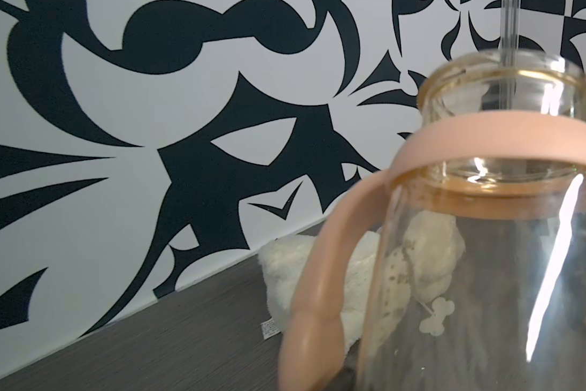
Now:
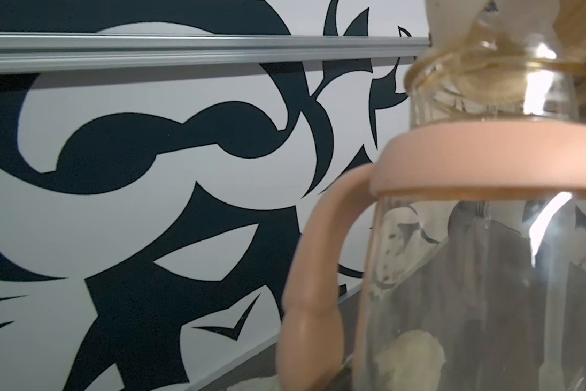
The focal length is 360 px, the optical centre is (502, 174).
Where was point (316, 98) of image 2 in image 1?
out of view
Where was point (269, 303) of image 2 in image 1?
[310, 191]
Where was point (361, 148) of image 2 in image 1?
[386, 54]
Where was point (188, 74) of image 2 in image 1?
out of view
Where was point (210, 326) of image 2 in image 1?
[263, 204]
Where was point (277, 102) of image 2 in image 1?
out of view
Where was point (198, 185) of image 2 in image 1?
[241, 75]
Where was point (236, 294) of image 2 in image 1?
[282, 179]
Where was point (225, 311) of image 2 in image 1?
[274, 193]
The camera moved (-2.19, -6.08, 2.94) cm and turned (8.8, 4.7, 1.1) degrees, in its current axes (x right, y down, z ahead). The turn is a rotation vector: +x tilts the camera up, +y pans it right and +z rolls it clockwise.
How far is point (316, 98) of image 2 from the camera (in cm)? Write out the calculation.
In image 1: out of view, so can't triangulate
Depth by eye ≈ 56.5 cm
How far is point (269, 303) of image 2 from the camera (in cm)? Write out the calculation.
In image 1: (310, 191)
Lens distortion: small, but non-square pixels can throw off triangulation
Depth by eye ≈ 56.4 cm
